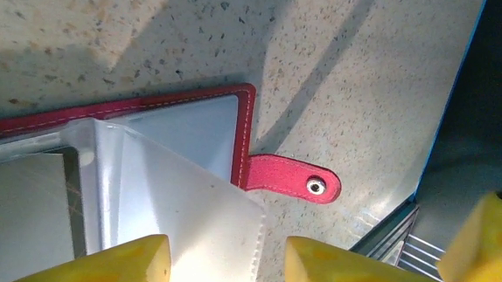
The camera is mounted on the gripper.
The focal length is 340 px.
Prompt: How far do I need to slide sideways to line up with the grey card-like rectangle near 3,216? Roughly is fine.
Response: 6 cm left.

